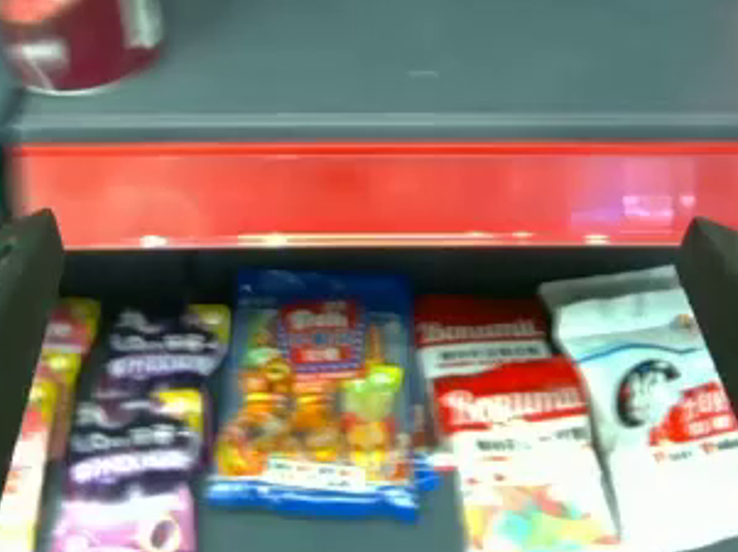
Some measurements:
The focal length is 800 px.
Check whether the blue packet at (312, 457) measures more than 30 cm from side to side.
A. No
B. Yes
A

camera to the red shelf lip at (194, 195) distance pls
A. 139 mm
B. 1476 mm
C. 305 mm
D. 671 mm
C

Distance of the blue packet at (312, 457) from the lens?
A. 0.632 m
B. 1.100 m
A

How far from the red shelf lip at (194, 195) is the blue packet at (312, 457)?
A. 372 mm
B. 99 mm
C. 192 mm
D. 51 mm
A

